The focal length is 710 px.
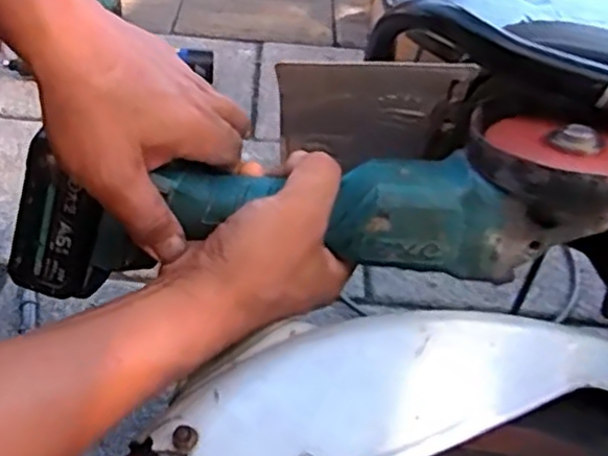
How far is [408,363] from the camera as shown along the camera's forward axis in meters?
0.37

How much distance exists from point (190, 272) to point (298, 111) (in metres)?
0.15

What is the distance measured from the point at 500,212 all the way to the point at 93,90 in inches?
8.82

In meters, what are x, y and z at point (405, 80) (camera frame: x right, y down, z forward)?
(0.060, -0.090, 0.438)

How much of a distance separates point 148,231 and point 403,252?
0.14 meters

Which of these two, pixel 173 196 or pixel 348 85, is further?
pixel 348 85

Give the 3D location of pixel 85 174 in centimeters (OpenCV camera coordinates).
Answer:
(-11.3, -2.7, 35.4)

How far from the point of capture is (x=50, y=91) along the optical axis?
0.34 meters

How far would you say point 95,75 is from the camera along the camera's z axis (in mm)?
342

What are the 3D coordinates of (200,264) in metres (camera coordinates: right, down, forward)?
(-0.058, 0.020, 0.391)

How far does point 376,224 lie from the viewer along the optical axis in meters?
0.41

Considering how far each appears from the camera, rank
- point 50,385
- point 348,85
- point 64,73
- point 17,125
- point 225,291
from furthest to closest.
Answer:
1. point 17,125
2. point 348,85
3. point 225,291
4. point 64,73
5. point 50,385

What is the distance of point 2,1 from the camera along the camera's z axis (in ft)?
1.07

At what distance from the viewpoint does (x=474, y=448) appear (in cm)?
37.6

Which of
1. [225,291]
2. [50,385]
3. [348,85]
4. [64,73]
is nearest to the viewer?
[50,385]

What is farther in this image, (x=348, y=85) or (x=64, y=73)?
(x=348, y=85)

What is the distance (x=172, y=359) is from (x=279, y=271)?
0.254 feet

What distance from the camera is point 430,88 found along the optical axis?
441 mm

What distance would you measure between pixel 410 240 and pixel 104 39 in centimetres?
20.1

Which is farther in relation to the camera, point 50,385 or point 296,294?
point 296,294

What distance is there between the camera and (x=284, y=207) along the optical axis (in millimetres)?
394

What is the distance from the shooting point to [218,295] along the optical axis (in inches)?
14.64

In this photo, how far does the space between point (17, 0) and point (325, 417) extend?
0.26 metres
